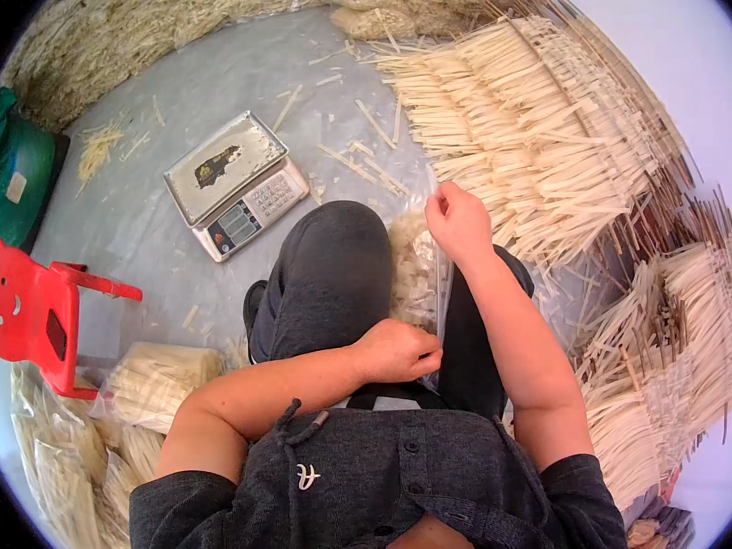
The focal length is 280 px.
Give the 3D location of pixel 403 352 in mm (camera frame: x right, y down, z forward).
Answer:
(44, 93, 327)

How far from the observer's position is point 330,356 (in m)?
0.338

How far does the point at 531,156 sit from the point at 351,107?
656mm

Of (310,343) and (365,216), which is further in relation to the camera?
(365,216)

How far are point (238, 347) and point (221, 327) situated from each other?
0.073 meters

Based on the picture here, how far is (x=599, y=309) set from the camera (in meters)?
0.905

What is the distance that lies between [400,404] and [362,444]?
5.88 inches

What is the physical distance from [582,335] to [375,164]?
1.006 metres

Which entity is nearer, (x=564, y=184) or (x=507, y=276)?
(x=507, y=276)

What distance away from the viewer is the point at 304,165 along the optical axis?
0.806 metres

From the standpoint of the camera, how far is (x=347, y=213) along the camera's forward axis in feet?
1.338

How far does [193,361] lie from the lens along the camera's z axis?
55.3cm

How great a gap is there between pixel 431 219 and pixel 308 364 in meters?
0.235

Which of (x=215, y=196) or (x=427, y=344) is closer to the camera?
(x=427, y=344)

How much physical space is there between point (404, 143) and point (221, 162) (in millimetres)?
587

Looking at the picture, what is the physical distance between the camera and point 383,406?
32.4 cm

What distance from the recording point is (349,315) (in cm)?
36.7

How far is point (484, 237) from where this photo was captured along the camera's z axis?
1.052 ft

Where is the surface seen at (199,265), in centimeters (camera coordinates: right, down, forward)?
(-47.6, -2.3, 69.9)

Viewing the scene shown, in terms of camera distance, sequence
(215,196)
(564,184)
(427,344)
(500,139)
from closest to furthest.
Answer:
(427,344) < (215,196) < (564,184) < (500,139)

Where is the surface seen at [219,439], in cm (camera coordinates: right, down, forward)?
(-14.9, 16.4, 21.6)

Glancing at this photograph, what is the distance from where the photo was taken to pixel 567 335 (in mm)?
817

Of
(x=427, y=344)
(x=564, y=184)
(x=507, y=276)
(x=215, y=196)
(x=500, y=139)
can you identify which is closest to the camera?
(x=507, y=276)
